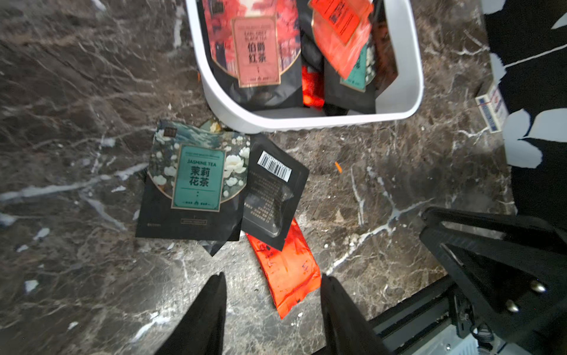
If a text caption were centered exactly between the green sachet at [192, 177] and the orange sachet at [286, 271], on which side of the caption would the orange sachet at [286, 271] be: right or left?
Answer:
right
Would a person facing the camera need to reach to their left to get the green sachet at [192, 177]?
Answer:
no
